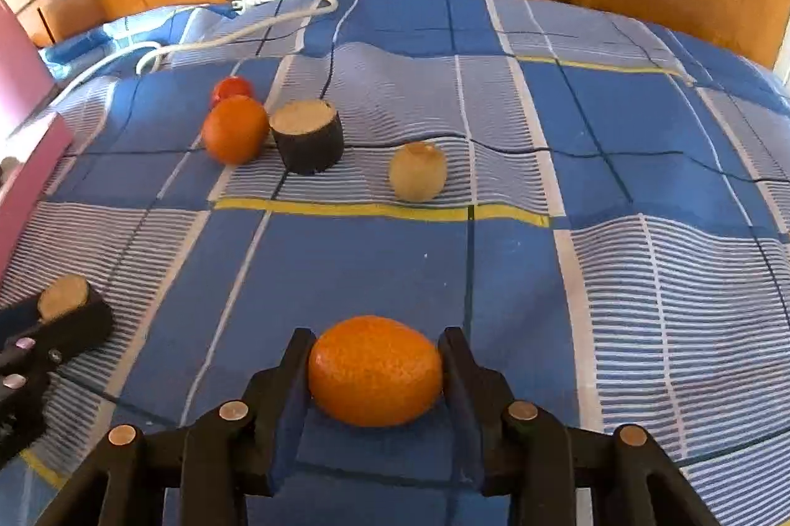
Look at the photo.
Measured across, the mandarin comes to 3.6 cm.
